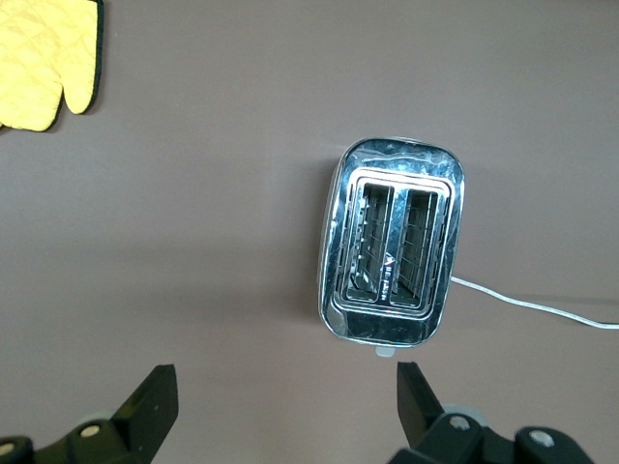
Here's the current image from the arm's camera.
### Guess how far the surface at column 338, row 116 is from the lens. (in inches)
roughly 23.7 in

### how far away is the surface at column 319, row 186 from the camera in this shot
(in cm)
roughly 61.3 cm

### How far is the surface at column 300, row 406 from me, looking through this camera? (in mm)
roughly 647 mm

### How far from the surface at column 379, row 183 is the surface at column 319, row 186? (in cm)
roughly 19.4 cm

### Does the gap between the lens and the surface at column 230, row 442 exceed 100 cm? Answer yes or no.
no

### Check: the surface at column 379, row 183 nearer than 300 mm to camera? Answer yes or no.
no

